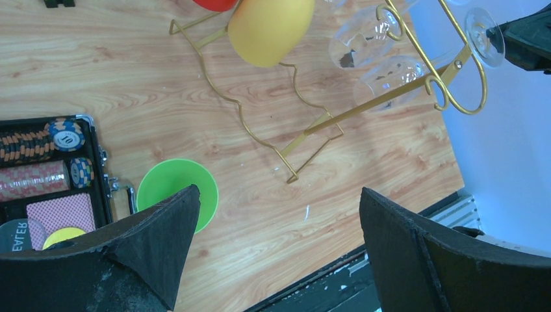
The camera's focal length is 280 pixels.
> Assuming grippers parked at each side edge of the image and the closer one picks things up, will the left gripper pick up the poker chip case located at 52,180?
yes
> Which way, right or left, should the green cup be pushed, as seen from the camera, to bring it to the middle of the picture?
right
> If someone accidentally deleted half the image and the green cup vanished, which half went, left or right?
left
> To move the gold rack located at 440,76 to the centre of the picture, should it be slid right or left?
left
